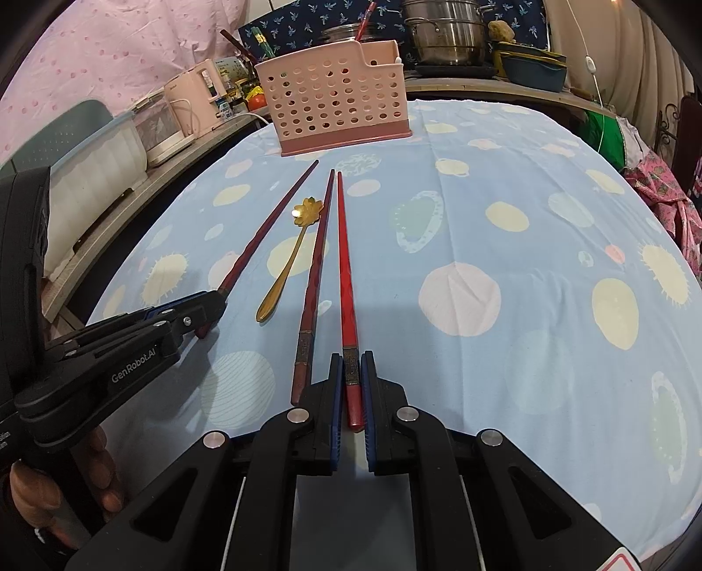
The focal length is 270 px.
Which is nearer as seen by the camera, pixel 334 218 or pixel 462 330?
pixel 462 330

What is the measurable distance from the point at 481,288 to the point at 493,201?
9.4cm

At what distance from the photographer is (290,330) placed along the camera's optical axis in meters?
0.148

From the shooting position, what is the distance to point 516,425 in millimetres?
90

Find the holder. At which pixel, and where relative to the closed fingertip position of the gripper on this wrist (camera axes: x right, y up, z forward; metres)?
[334,103], offset (-0.024, 0.282, 0.156)

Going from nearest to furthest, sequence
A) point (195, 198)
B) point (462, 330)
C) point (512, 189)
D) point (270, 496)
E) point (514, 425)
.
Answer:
1. point (270, 496)
2. point (514, 425)
3. point (462, 330)
4. point (512, 189)
5. point (195, 198)

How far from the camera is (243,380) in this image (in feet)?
0.436

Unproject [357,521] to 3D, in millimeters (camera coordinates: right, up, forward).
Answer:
(2, -88, 80)

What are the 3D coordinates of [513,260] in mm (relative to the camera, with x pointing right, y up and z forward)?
(98, 21, 145)

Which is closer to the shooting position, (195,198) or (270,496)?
(270,496)

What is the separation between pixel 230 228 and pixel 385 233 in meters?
0.155

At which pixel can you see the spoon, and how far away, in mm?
(290, 258), 188 mm

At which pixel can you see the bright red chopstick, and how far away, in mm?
(344, 249), 178 mm

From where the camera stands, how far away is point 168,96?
50.3 cm

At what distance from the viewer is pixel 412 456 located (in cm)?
6.3

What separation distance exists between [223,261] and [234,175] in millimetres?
209

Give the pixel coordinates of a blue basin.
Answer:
(534, 70)

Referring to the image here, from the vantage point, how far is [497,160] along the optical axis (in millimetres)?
227

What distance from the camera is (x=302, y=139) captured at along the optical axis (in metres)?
0.320

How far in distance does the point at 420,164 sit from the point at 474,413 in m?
0.230

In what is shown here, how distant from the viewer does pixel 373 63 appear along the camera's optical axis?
277 mm
